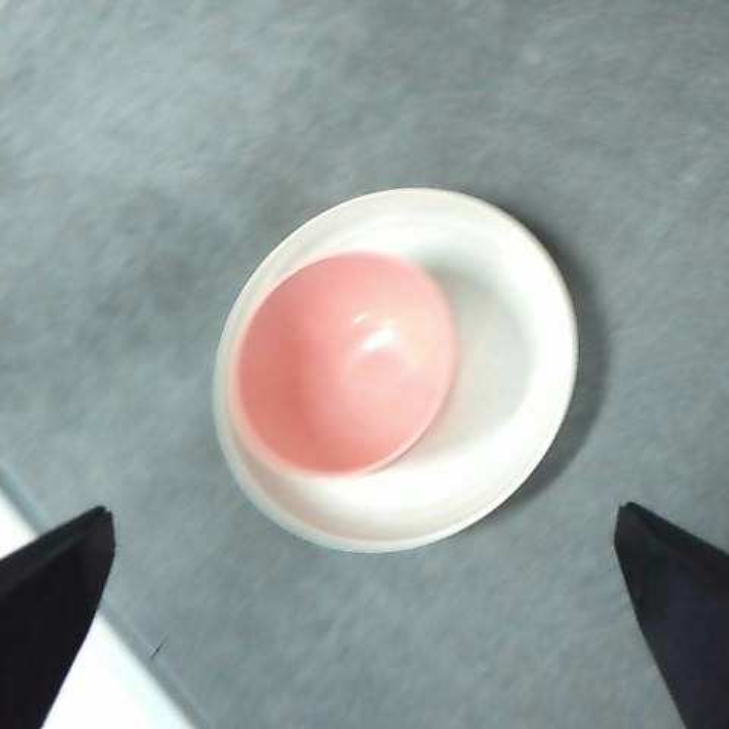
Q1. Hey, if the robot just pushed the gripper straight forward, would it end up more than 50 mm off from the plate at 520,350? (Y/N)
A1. Y

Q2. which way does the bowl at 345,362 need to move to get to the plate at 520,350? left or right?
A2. right

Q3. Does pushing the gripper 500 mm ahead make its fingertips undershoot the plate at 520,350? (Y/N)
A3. N

